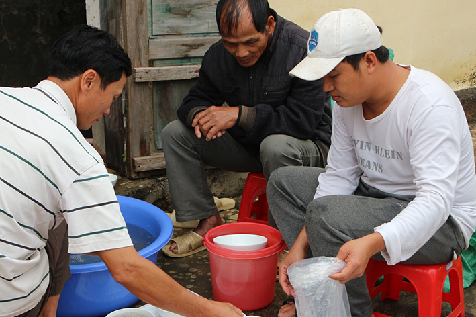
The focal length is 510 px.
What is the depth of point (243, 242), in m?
2.410
